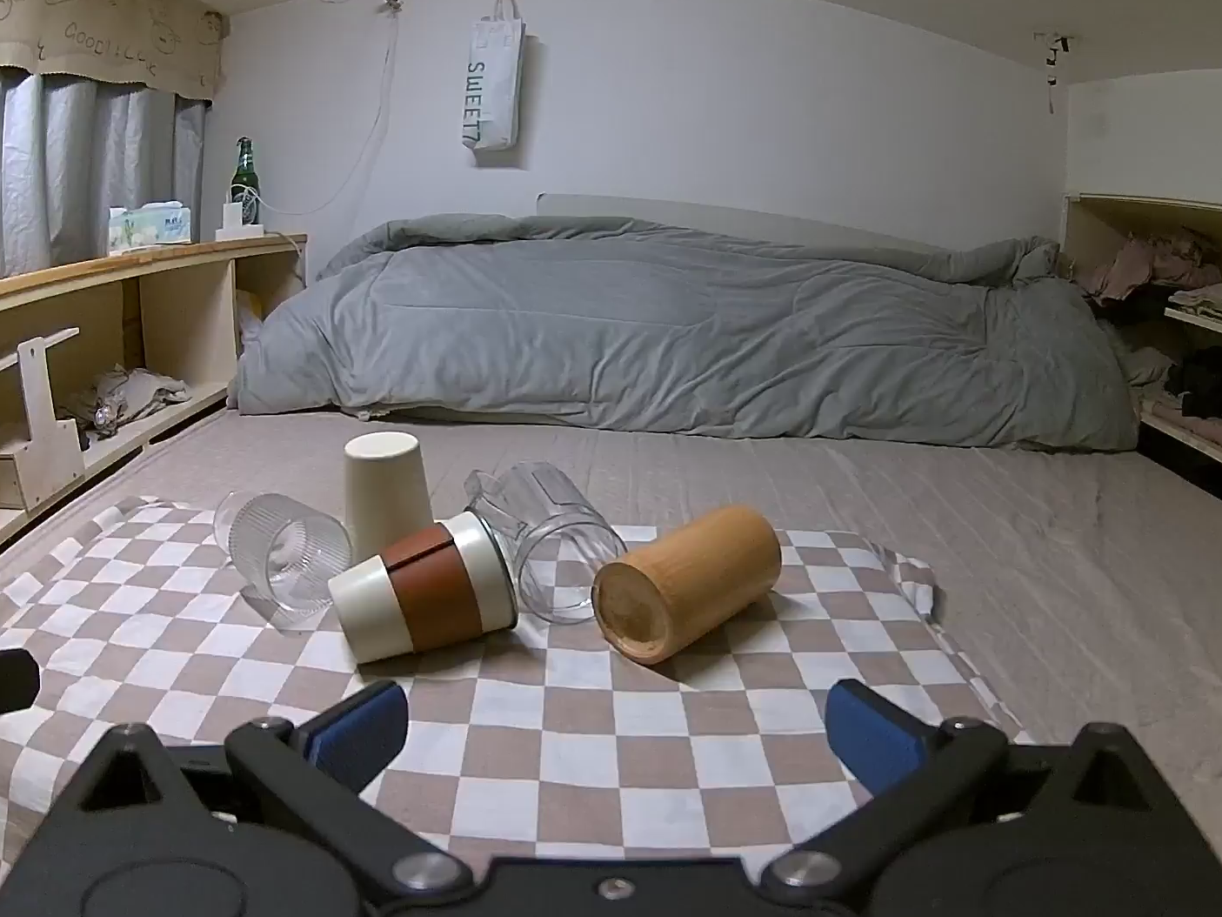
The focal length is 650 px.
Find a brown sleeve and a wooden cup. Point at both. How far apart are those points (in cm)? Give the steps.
Brown sleeve: pixel (430, 590), depth ≈ 35.4 cm
Wooden cup: pixel (687, 582), depth ≈ 37.2 cm
Difference in the image plane ≈ 14.6 cm
Depth difference = 37.2 − 35.4 = 1.8 cm
Total distance = √(difference in the image plane² + depth difference²) = √(14.6² + 1.8²) = 14.7 cm
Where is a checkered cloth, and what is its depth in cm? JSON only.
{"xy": [651, 746], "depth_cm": 32.3}
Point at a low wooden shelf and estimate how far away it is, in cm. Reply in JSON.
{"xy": [85, 338], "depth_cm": 83.0}
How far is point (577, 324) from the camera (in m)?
1.063
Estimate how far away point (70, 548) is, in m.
0.477
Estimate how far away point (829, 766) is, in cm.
31.1
